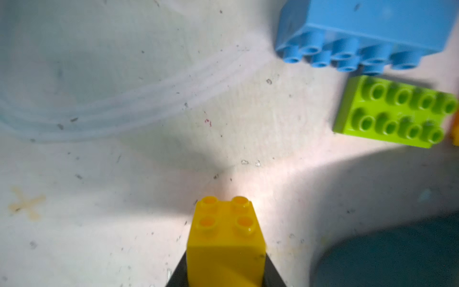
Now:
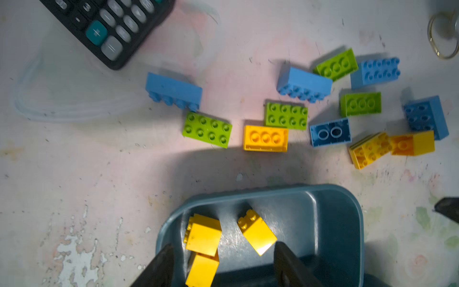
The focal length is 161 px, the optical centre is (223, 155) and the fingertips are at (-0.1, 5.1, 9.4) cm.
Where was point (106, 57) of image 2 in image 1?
out of view
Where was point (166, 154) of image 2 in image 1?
[298, 172]
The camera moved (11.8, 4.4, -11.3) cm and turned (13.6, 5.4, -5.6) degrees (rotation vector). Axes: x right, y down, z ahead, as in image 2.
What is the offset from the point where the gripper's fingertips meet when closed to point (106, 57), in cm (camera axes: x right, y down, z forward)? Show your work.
Same point in image 1: out of view, so can't triangulate
Depth by eye ≈ 18.9 cm
Right of the camera ≈ -13.8 cm
Down from the camera ≈ -10.8 cm
Offset = (right, down, depth) − fingertips = (-13.8, -10.8, 18.9) − (-0.1, 5.1, 9.4) = (-13.7, -15.9, 9.5) cm
Is that point where the fingertips would close? no
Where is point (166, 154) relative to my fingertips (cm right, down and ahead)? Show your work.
Same point in image 1: (298, 172)
Lens distortion: small
Without the rotation = (298, 172) rotated by (-13.6, -5.4, 5.6) degrees = (280, 218)
Parallax in x = 280 − 166 = 114 px
Pixels from centre = 280 − 223 = 57 px
Depth = (focal length × move right − pixels from centre × move ahead) / parallax = (161 × 11.8 − 57 × (-11.3)) / 114 = (1899.8 − (-644.1)) / 114 = 2543.9 / 114 = 22.3 cm
Right of the camera = (x − centre x) × depth / focal length = (166 − 223) × 22.3 / 161 = -7.9 cm
Down from the camera = (y − centre y) × depth / focal length = (154 − 155) × 22.3 / 161 = -0.1 cm
Offset = (right, down, depth) − fingertips = (-7.9, -0.1, 22.3) − (-0.1, 5.1, 9.4) = (-7.8, -5.2, 12.9) cm
Is that point where the fingertips would close? no
